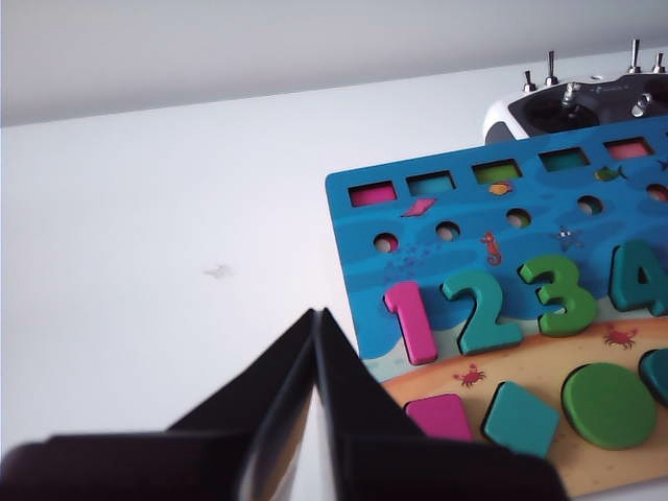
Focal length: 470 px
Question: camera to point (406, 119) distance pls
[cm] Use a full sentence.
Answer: The range from the camera to point (406, 119) is 43.8 centimeters.

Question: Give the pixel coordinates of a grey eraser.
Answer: This image doesn't seem to have a grey eraser in it.

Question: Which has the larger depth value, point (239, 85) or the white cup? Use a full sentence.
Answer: I can't spot any white cup.

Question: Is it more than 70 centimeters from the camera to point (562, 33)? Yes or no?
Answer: No

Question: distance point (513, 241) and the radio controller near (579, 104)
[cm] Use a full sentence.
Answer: Measured in 3D, the distance from point (513, 241) to the radio controller near (579, 104) is 14.0 centimeters.

